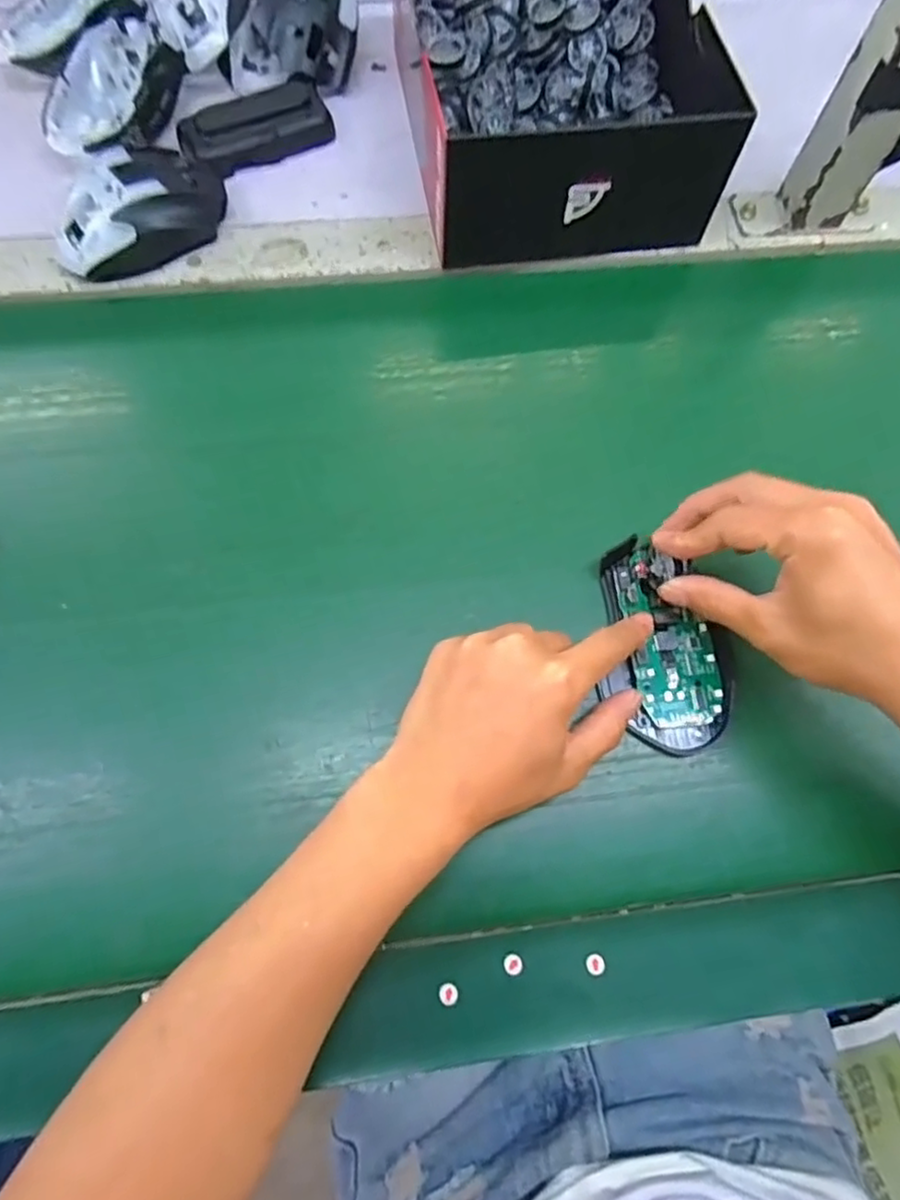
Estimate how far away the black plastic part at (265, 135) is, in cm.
46.7
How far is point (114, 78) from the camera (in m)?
0.444
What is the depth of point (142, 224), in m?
0.409
